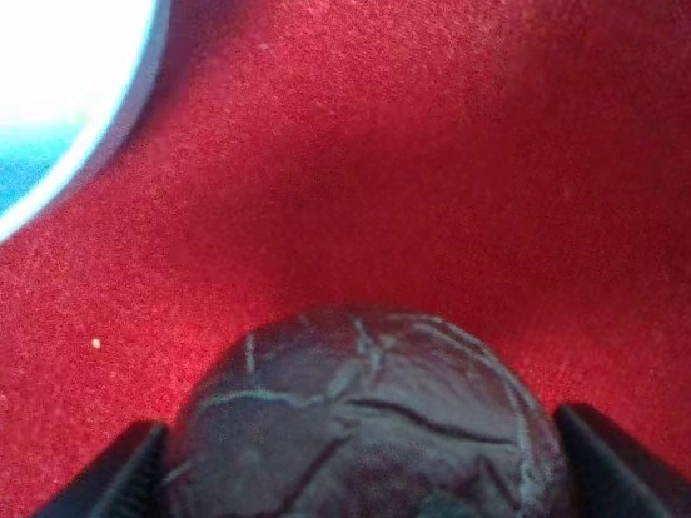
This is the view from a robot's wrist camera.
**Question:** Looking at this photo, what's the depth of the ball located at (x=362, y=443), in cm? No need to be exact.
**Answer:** 8 cm

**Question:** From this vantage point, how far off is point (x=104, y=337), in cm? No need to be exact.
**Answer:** 17 cm

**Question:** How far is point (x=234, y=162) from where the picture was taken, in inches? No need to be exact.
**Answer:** 6 in

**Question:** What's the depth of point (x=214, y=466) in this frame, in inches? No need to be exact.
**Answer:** 3 in

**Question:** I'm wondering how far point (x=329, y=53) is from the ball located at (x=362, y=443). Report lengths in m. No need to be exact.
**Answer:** 0.10 m

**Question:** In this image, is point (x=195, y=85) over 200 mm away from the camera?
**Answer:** nope

